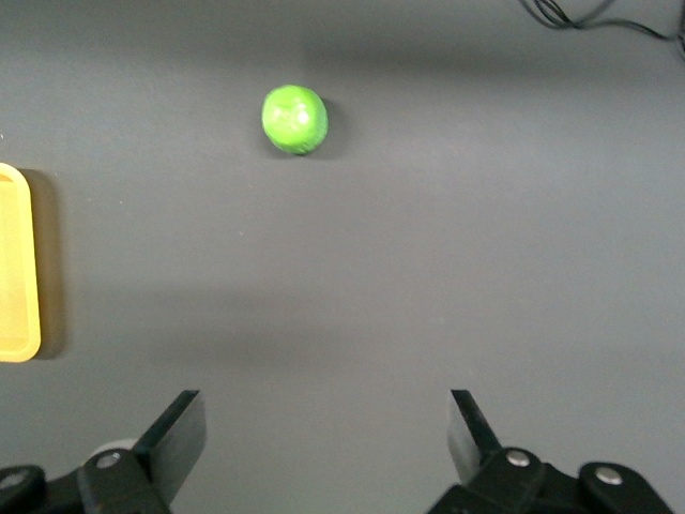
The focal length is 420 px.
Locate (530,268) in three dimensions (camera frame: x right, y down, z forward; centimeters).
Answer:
(24.0, 1.2, 53.5)

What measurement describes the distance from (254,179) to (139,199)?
15.3 cm

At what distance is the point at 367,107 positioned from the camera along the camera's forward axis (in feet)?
1.67

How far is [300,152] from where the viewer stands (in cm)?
48.9

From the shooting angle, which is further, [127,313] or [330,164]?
[127,313]

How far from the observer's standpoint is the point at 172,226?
0.54 m

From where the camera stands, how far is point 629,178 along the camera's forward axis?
1.683ft

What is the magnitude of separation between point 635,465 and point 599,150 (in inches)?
17.30

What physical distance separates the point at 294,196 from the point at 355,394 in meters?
0.28

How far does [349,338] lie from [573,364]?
0.30 m

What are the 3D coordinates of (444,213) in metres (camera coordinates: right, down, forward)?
(0.126, -0.057, 0.527)

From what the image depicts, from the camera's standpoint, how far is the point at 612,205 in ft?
1.70

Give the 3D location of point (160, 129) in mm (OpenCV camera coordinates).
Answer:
(-234, -163, 519)

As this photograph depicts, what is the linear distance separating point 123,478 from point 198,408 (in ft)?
0.16

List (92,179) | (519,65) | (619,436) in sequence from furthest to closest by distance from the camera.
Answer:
(619,436) > (92,179) > (519,65)

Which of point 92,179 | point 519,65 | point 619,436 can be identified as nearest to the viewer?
point 519,65

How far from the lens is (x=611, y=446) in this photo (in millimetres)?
573

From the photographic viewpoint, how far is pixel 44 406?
58.7 centimetres

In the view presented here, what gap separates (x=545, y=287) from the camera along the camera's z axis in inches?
21.20

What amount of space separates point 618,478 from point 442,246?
0.45 metres

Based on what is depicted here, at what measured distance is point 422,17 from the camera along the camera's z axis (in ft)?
1.61

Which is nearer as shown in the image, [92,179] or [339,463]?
[92,179]
